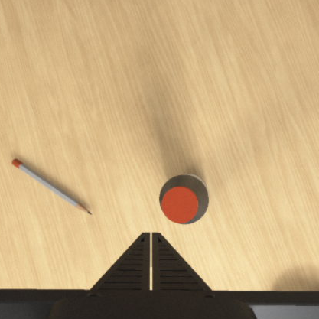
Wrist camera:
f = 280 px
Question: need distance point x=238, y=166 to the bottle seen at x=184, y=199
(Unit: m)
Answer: about 0.164 meters

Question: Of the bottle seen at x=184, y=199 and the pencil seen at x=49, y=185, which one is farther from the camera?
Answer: the pencil

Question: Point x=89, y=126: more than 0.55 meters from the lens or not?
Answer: no

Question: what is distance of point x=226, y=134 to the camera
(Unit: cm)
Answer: about 37.8 centimeters

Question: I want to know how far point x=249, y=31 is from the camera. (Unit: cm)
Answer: about 37.9 centimeters

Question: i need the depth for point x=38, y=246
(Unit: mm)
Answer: about 414 millimeters

